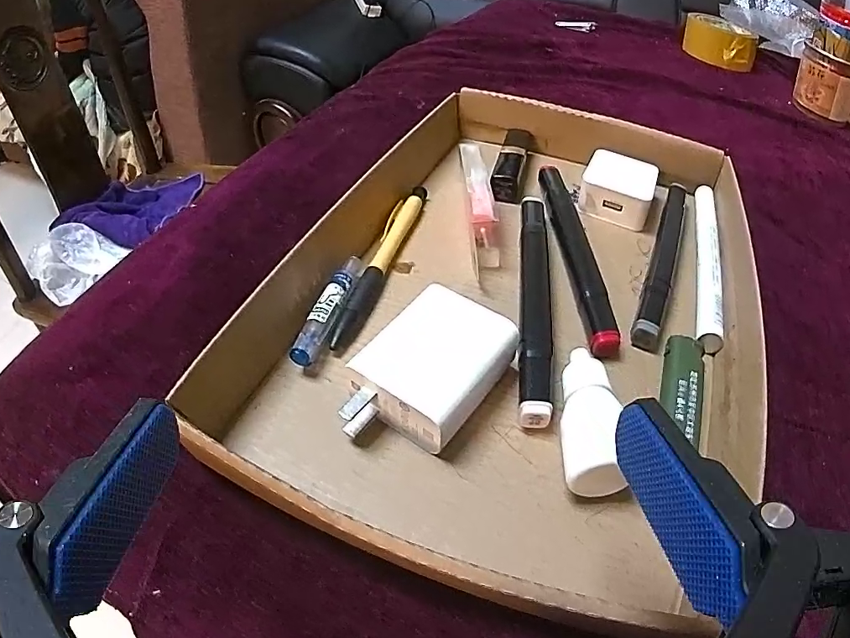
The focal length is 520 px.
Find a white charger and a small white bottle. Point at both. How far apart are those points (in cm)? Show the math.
White charger: pixel (433, 365), depth ≈ 18.5 cm
Small white bottle: pixel (590, 432), depth ≈ 16.1 cm
Offset across the image ≈ 5.7 cm
Depth offset = 18.5 - 16.1 = 2.4 cm
Total distance = √(offset across the image² + depth offset²) = √(5.7² + 2.4²) = 6.2 cm
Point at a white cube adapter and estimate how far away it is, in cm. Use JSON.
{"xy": [619, 189], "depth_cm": 27.5}
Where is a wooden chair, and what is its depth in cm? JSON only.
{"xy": [44, 107], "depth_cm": 62.5}
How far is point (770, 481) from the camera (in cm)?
15.7
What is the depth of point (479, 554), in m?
0.153
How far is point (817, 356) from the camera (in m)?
0.201
